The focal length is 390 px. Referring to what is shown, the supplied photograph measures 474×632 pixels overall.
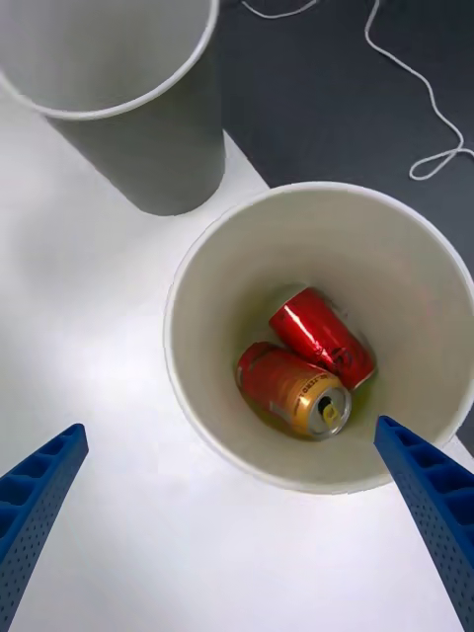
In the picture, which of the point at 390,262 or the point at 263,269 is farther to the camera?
the point at 263,269

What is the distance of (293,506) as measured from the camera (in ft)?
1.474

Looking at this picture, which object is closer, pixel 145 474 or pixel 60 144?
pixel 145 474

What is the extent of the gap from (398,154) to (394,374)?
102.9 cm

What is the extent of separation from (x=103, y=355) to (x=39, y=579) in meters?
0.274

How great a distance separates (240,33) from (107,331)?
4.290ft

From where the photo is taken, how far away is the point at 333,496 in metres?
0.451

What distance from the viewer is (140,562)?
0.452 meters

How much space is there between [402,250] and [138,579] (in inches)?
17.93

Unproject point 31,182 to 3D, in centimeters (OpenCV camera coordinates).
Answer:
(-31.3, -21.3, 59.6)

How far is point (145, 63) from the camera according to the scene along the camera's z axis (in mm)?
423

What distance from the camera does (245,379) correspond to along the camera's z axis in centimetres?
41.0

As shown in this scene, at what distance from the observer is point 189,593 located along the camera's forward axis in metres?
0.440

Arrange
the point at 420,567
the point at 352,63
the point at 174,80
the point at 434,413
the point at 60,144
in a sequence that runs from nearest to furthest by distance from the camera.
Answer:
the point at 434,413 → the point at 174,80 → the point at 420,567 → the point at 60,144 → the point at 352,63

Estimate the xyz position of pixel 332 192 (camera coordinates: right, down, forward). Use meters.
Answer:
(0.069, -0.088, 0.267)

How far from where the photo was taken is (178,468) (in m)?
0.472

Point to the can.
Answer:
(292,387)

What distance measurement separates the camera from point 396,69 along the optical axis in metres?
1.193
